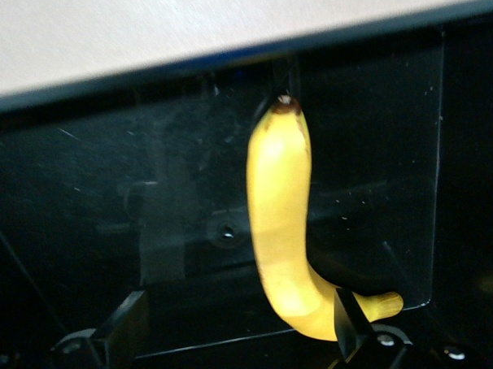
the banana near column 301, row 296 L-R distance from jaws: Right by 0.035 metres
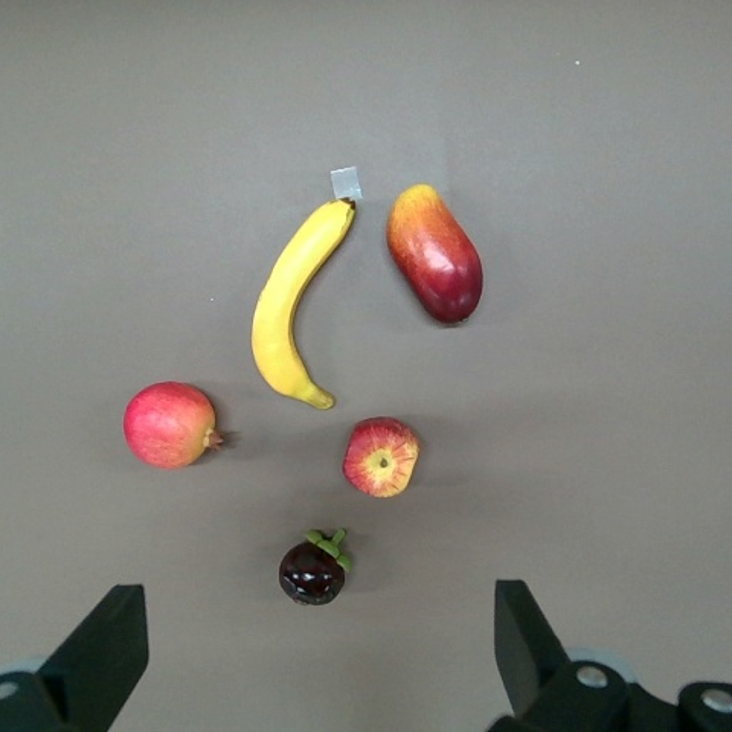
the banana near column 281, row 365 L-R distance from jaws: Left by 0.061 metres
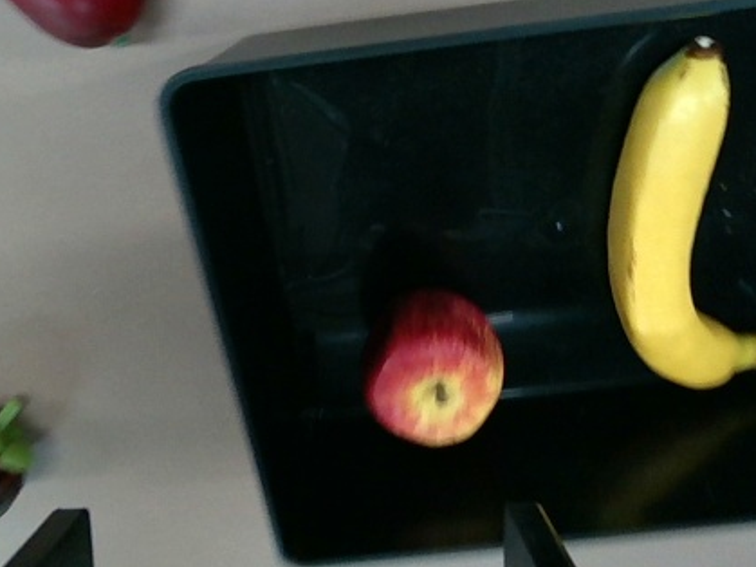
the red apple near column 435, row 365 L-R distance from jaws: Right by 0.051 metres
